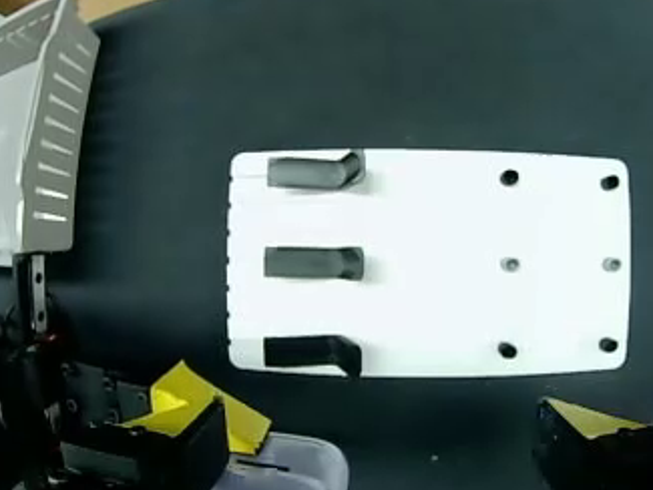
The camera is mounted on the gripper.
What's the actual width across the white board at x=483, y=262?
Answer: Around 15.8cm across.
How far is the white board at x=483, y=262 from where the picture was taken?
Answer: About 28.7cm from the camera.
